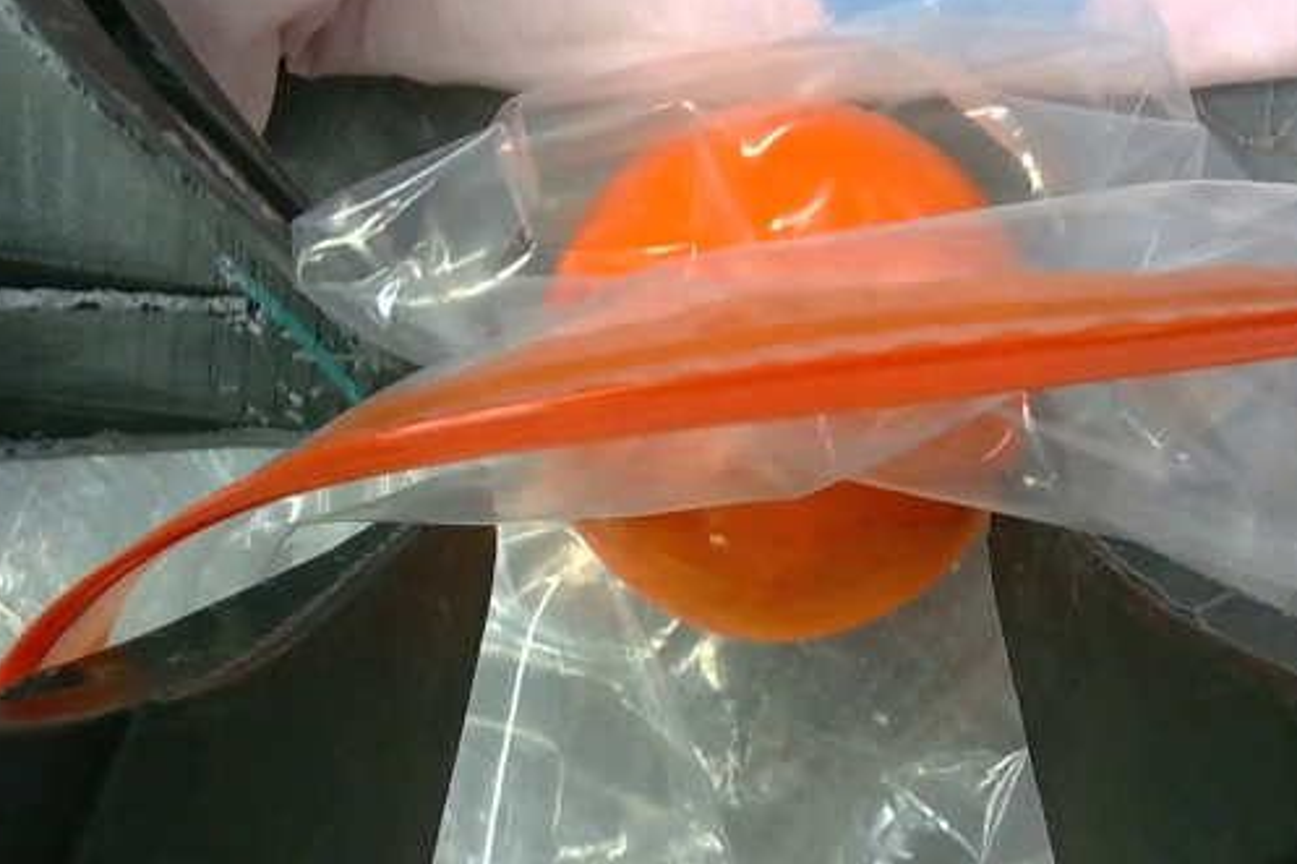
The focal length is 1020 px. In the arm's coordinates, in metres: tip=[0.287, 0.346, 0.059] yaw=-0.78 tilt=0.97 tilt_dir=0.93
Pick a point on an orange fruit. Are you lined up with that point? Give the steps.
Orange fruit: pixel (765, 210)
Where the gripper would land if it went straight down: (738, 483)
Offset right in the image ≈ 0.006 m
Offset up in the image ≈ 0.038 m
Image right, in the arm's axes = (cos(yaw), sin(yaw)) = (cos(-0.78), sin(-0.78)) = (0.711, -0.703)
Image up, in the arm's axes = (-sin(yaw), cos(yaw)) = (0.703, 0.711)
Move = offset right * image right + offset up * image up = 0.006 * (0.711, -0.703) + 0.038 * (0.703, 0.711) = (0.031, 0.023) m
New position = tip + move = (0.287, 0.346) + (0.031, 0.023) = (0.318, 0.369) m
Length of the move = sqrt(0.031^2 + 0.023^2) = 0.039 m
Lined up (within 0.02 m)? 0.039 >= 0.02, so no
